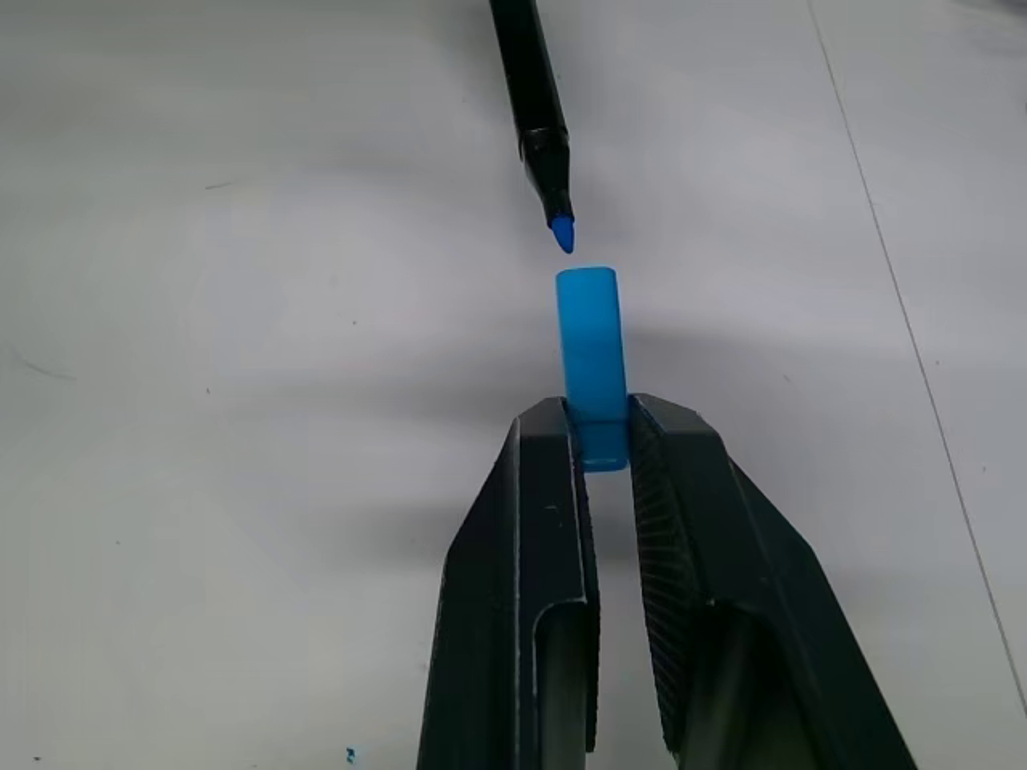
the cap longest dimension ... 3.2 cm.
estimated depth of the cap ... 9.9 cm.
